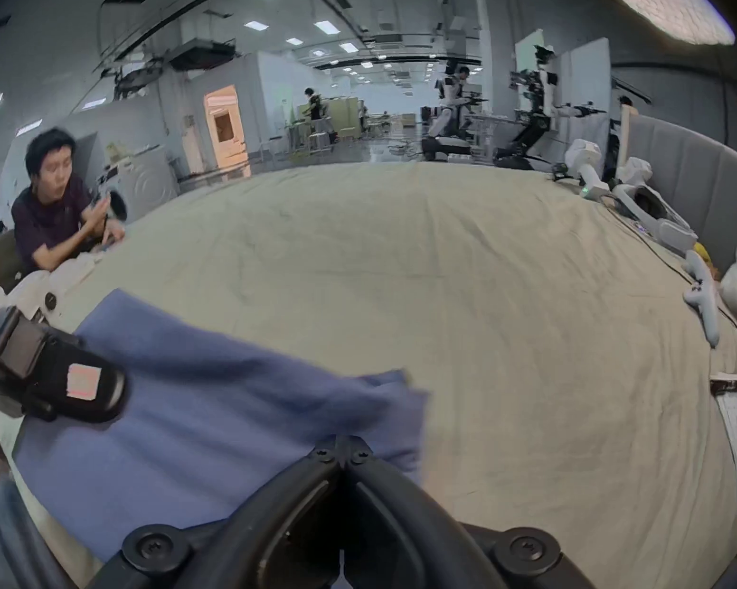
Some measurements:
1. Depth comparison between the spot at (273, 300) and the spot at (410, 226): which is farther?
spot at (410, 226)
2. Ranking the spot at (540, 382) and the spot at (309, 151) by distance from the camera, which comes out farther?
spot at (309, 151)
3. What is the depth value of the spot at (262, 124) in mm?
5464
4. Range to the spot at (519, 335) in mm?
206
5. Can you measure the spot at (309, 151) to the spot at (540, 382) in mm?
6075
